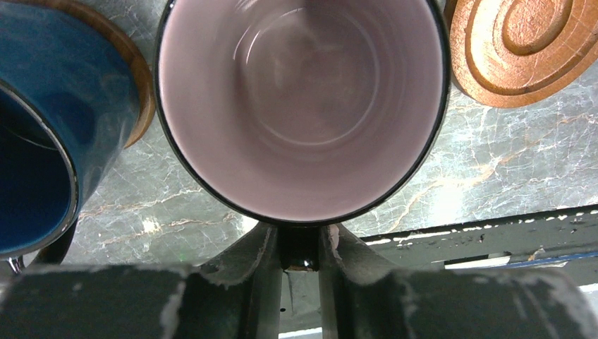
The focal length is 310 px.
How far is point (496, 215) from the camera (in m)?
0.27
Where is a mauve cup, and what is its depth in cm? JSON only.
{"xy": [303, 106], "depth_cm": 14.2}
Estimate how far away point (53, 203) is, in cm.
13.9
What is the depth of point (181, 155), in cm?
9.4
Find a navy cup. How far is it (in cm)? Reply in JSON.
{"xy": [42, 148], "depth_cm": 17.4}
